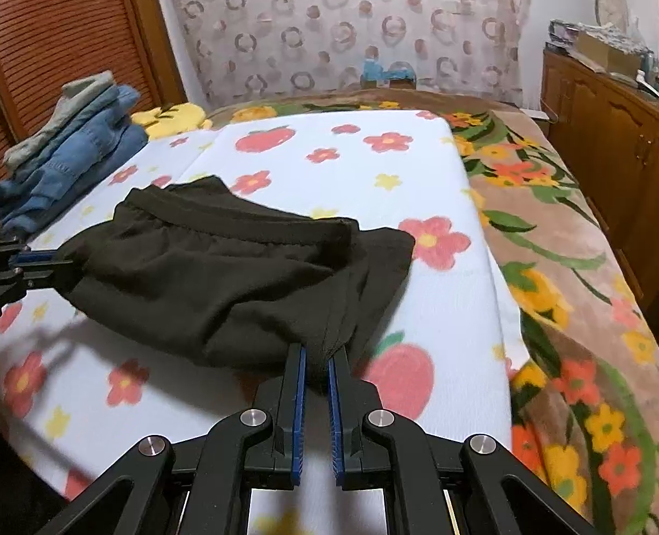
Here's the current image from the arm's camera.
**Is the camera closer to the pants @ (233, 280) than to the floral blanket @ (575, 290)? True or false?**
True.

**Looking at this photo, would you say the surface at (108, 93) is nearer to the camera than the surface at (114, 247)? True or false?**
False.

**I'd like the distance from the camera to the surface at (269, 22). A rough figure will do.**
166 cm.

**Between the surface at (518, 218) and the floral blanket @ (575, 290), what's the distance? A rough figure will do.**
21 cm.

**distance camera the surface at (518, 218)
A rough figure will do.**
62 cm.

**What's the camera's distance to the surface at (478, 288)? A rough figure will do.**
18 cm.

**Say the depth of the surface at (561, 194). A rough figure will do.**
67 cm.

